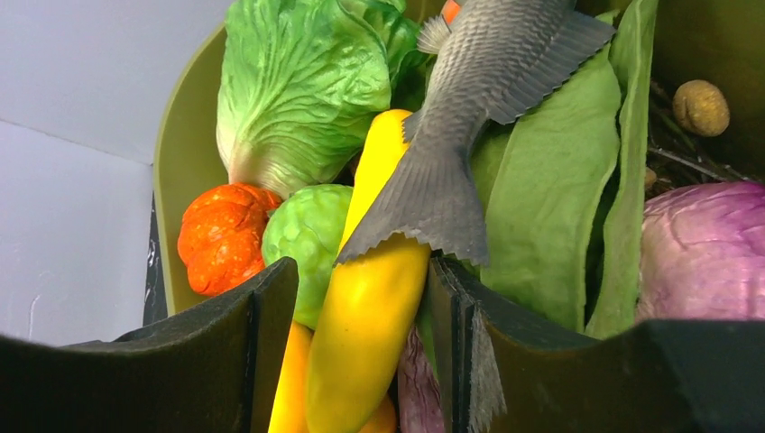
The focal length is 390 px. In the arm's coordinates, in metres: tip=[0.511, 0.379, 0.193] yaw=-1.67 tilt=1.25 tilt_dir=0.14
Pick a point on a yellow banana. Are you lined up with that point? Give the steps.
Yellow banana: at (375, 281)
Where the gripper would land if lowered vertically: (361, 265)
Offset right in the image ≈ 0.017 m
Offset up in the image ≈ -0.010 m
Image right, in the arm's axes = (cos(yaw), sin(yaw)) = (cos(-1.67), sin(-1.67)) = (-0.099, -0.995)
Image up, in the arm's axes = (-sin(yaw), cos(yaw)) = (0.995, -0.099)
Move = offset right × image right + offset up × image up = 0.017 × (-0.099, -0.995) + (-0.010) × (0.995, -0.099) = (-0.012, -0.016) m
New position = tip + move = (0.511, 0.379) + (-0.012, -0.016) = (0.499, 0.363) m
Distance to move = √((-0.012)² + (-0.016)²) = 0.02000 m
Lined up (within 0.02 m)? 0.02000 ≥ 0.02, so no
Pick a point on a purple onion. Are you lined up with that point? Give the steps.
Purple onion: at (702, 247)
Where the gripper would land if lowered vertically: (361, 265)
Offset right in the image ≈ 0.104 m
Offset up in the image ≈ -0.004 m
Image right, in the arm's axes = (cos(yaw), sin(yaw)) = (cos(-1.67), sin(-1.67)) = (-0.099, -0.995)
Image up, in the arm's axes = (-sin(yaw), cos(yaw)) = (0.995, -0.099)
Move = offset right × image right + offset up × image up = 0.104 × (-0.099, -0.995) + (-0.004) × (0.995, -0.099) = (-0.014, -0.103) m
New position = tip + move = (0.511, 0.379) + (-0.014, -0.103) = (0.497, 0.276) m
Distance to move = √((-0.014)² + (-0.103)²) = 0.104 m
Lined up (within 0.02 m)? 0.104 ≥ 0.02, so no
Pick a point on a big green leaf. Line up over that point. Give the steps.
Big green leaf: at (561, 152)
Where the gripper would land if lowered vertically: (361, 265)
Offset right in the image ≈ 0.075 m
Offset up in the image ≈ 0.027 m
Image right, in the arm's axes = (cos(yaw), sin(yaw)) = (cos(-1.67), sin(-1.67)) = (-0.099, -0.995)
Image up, in the arm's axes = (-sin(yaw), cos(yaw)) = (0.995, -0.099)
Move = offset right × image right + offset up × image up = 0.075 × (-0.099, -0.995) + 0.027 × (0.995, -0.099) = (0.019, -0.077) m
New position = tip + move = (0.511, 0.379) + (0.019, -0.077) = (0.530, 0.302) m
Distance to move = √(0.019² + (-0.077)²) = 0.079 m
Lined up before the move (within 0.02 m)? 0.079 ≥ 0.02, so no
